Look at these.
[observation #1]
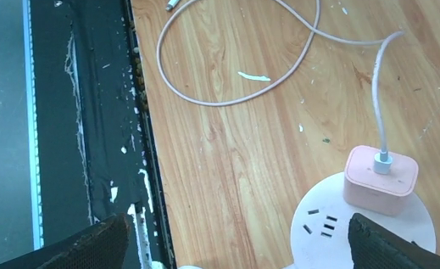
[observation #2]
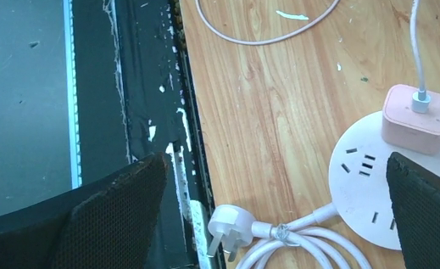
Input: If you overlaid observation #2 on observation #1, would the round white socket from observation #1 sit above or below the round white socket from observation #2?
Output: below
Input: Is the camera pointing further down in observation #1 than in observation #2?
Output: no
